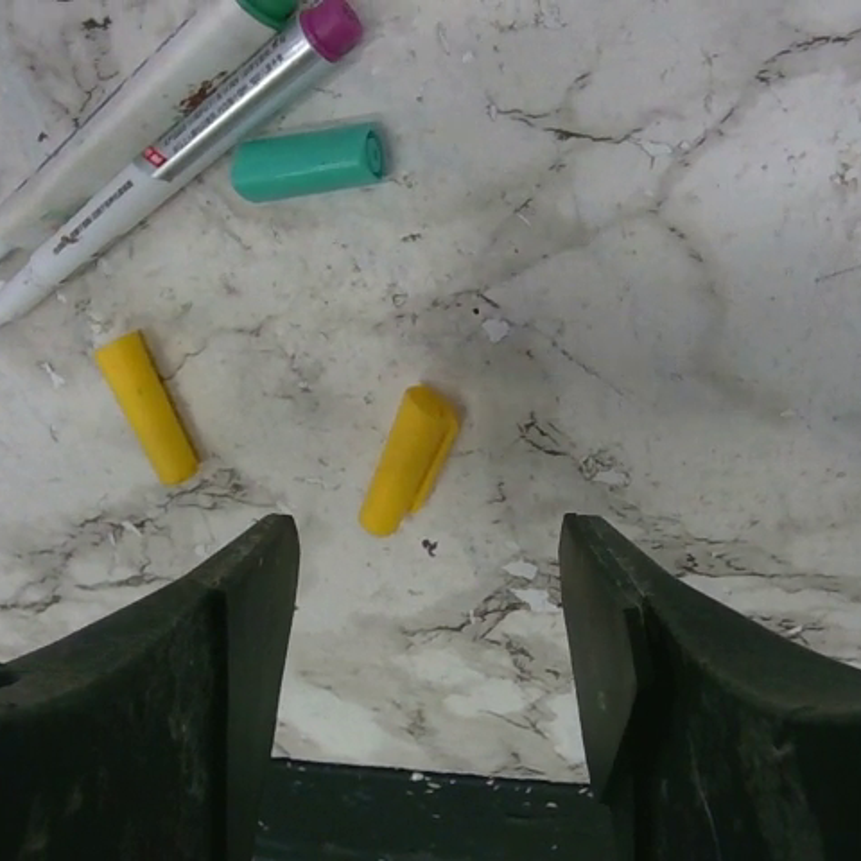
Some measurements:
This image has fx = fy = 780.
If I exchange the positions of the yellow cap @ (126, 363) and the teal cap @ (305, 162), which way does the teal cap @ (305, 162) travel in this photo, right or left?

Left

In pixel coordinates, is x of the teal cap @ (305, 162) minus x of the yellow cap @ (126, 363) negative or positive?

Positive

